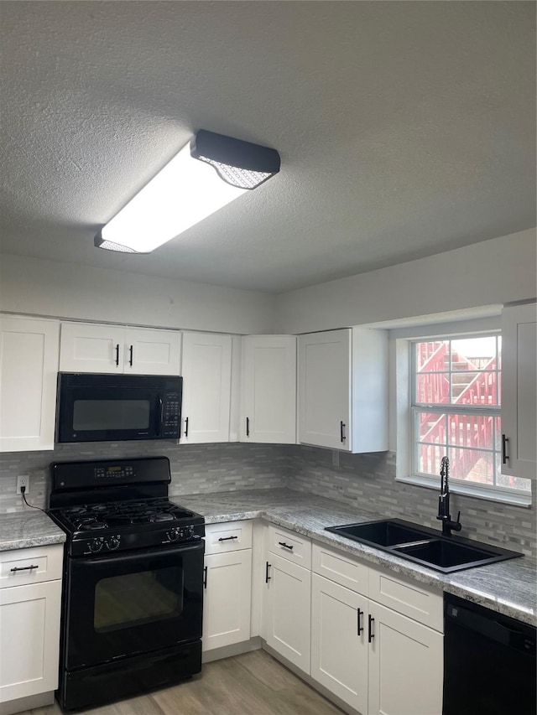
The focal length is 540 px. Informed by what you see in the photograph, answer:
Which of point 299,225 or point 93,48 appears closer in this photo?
point 93,48

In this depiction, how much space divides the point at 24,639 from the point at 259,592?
1357 millimetres

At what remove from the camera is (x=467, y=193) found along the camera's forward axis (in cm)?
198

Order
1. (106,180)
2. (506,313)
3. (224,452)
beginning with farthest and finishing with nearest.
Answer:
(224,452), (506,313), (106,180)

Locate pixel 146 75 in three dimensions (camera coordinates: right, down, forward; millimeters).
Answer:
(-293, -678, 1290)

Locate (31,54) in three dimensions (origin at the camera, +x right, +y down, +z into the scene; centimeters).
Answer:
(-54, -69, 122)

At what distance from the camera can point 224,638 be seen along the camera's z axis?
326cm

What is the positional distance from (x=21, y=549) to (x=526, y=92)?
9.22 feet

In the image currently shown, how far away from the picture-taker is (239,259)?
9.93ft

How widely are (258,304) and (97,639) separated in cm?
236

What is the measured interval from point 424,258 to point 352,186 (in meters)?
1.08

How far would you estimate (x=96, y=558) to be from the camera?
9.19 ft

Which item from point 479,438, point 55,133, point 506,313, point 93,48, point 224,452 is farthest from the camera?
point 224,452

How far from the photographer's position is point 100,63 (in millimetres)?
1251

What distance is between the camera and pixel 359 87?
132cm

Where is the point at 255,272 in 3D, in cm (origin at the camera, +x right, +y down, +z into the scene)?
(-8, -53, 336)

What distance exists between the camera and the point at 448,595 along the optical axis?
2.20 metres

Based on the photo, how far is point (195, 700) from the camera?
112 inches

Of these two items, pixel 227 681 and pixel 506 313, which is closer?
pixel 506 313

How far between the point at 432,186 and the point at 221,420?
7.56 ft

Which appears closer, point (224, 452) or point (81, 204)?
point (81, 204)

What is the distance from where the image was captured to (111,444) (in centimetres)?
360

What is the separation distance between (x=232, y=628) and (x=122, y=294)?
7.15 feet
